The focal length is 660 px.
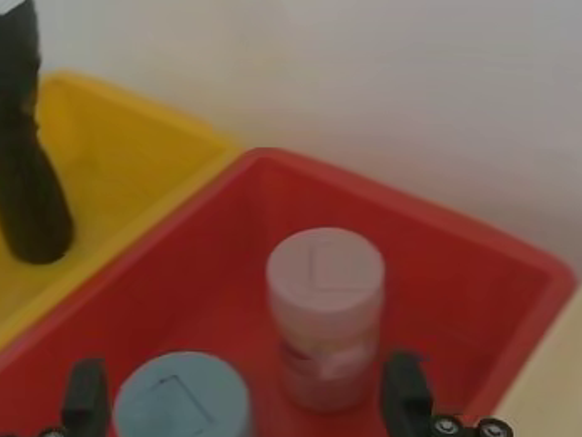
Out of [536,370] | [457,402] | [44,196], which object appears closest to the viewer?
[536,370]

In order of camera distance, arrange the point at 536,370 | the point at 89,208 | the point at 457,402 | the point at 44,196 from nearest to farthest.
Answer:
the point at 536,370
the point at 457,402
the point at 44,196
the point at 89,208

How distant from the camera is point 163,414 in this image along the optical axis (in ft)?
0.766

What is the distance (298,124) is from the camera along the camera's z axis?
0.456 meters

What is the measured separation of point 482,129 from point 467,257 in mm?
77

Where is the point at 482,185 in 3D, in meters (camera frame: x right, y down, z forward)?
(0.108, -0.019, 0.391)

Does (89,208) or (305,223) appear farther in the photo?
(89,208)

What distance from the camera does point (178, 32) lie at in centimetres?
47.6

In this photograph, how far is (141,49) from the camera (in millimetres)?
506

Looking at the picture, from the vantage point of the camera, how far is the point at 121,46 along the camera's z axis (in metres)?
0.519

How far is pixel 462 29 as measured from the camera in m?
0.348

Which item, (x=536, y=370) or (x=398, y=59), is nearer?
(x=536, y=370)

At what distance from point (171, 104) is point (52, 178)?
0.145 m

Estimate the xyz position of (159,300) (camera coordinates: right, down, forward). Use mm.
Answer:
(-71, 44, 349)

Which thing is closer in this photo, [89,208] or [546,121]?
[546,121]

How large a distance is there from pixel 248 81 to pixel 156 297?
18.6 centimetres

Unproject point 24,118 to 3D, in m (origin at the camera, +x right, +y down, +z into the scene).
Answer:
(-0.151, -0.057, 0.358)

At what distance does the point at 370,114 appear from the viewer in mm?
416

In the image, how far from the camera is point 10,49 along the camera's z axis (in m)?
0.327

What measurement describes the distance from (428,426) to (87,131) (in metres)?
0.388

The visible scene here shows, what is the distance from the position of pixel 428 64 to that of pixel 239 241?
147mm

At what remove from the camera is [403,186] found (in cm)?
42.6

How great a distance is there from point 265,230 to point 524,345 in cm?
17.8
